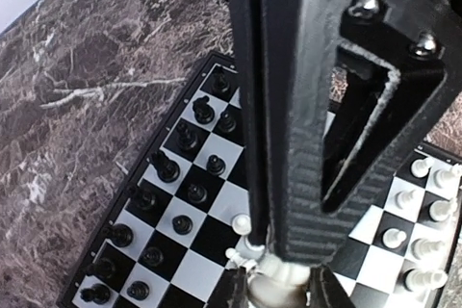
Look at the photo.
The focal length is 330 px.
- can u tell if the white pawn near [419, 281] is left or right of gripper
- Right
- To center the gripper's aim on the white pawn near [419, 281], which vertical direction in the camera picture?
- Down
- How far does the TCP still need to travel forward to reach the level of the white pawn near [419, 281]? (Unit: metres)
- 0.077 m
